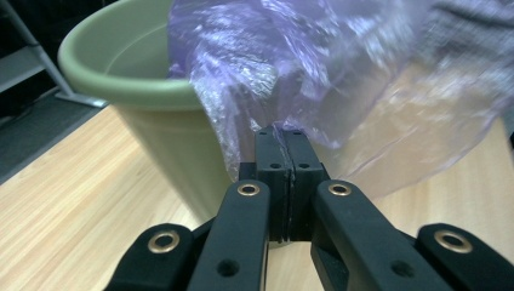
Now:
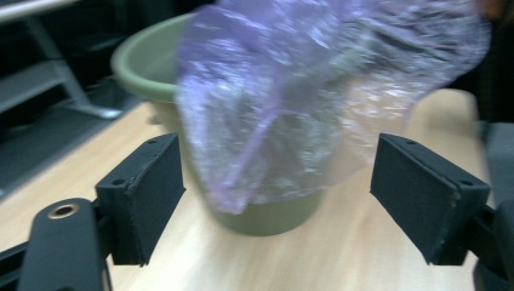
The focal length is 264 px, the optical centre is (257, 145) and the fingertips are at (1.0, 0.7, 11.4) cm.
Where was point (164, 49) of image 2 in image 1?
[130, 32]
